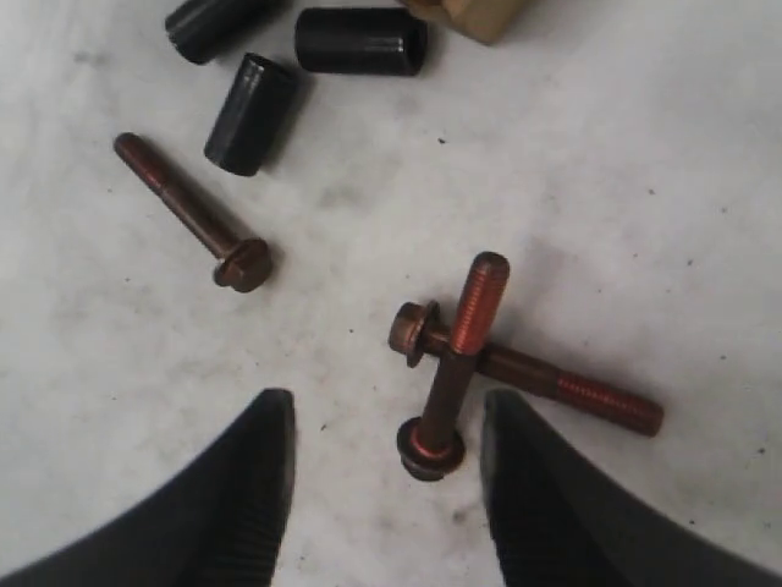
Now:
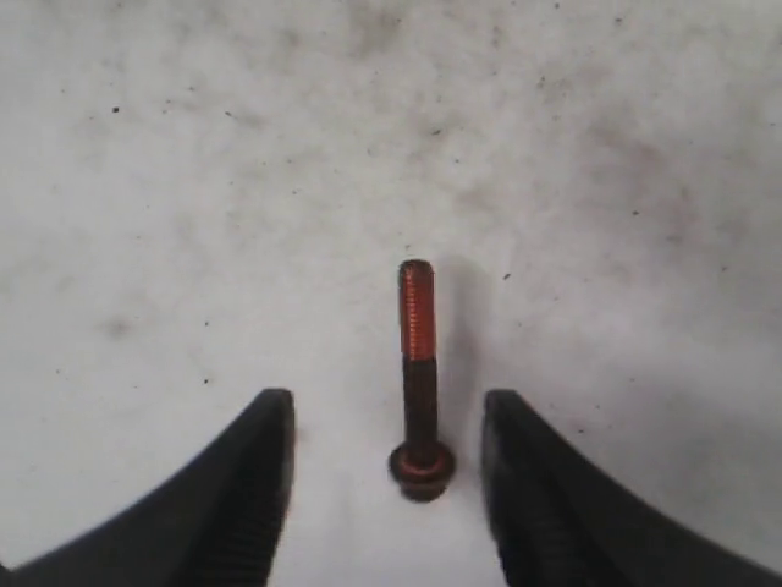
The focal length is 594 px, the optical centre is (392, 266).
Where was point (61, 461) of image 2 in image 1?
out of view
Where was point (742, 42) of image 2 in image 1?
out of view
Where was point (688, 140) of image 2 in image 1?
out of view
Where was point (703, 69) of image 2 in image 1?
out of view
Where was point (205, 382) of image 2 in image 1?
out of view
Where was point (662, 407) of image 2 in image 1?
out of view
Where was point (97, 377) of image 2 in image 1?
out of view
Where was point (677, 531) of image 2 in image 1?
on the gripper
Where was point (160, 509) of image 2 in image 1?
on the gripper
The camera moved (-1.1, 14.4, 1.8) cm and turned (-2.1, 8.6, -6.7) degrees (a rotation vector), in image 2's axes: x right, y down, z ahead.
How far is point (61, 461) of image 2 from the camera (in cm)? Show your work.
In image 1: out of view, so can't triangulate
Depth by eye ≈ 22.4 cm
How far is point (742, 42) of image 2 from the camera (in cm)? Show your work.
In image 1: out of view, so can't triangulate
Depth by eye ≈ 14.9 cm
